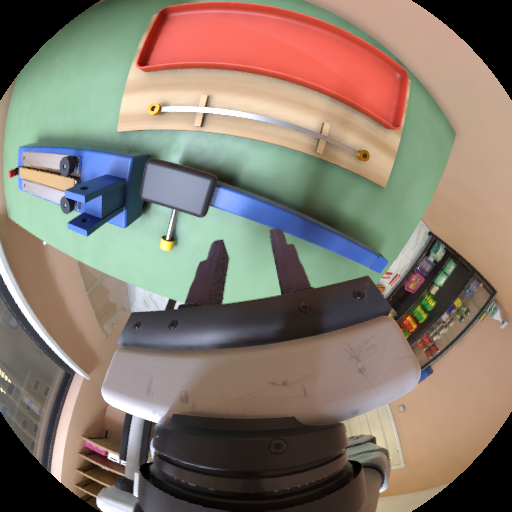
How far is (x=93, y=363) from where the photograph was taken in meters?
0.834

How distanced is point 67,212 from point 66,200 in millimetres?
17

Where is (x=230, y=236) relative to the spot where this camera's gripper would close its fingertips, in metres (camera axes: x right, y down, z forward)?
(-0.029, -0.017, 0.097)

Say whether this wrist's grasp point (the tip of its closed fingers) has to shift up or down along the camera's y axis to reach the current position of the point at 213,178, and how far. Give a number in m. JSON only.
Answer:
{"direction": "up", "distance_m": 0.058}

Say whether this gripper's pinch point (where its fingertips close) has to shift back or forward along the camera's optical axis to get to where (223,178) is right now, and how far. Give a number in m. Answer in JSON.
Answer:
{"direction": "forward", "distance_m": 0.053}

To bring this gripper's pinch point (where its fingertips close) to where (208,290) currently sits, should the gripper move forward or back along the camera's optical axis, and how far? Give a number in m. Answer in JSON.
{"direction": "back", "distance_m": 0.056}

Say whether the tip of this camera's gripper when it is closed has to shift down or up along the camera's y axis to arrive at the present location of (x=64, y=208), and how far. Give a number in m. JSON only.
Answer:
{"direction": "up", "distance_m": 0.052}

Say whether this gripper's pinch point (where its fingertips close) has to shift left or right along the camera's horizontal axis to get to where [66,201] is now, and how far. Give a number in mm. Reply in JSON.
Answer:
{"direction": "left", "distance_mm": 232}

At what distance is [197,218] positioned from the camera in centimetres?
23.2

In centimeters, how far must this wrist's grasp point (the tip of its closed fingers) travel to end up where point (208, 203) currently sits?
5.5

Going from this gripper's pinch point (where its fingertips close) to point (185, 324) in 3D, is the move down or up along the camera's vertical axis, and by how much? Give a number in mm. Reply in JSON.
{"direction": "down", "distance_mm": 36}

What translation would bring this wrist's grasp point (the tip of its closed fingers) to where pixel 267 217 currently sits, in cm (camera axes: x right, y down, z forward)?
(1.8, -3.0, 3.1)

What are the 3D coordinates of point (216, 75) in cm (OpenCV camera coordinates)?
(-4.4, -20.1, 12.5)

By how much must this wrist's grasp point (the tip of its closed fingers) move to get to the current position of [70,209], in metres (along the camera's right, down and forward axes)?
(-0.231, -0.050, -0.015)

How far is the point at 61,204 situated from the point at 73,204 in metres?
0.022

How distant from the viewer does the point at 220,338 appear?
54 mm

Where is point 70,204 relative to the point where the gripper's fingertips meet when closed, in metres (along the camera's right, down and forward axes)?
(-0.228, -0.055, -0.018)

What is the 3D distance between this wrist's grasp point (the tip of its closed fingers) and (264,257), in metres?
0.120

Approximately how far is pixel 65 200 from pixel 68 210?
0.046 ft

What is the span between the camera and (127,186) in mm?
154
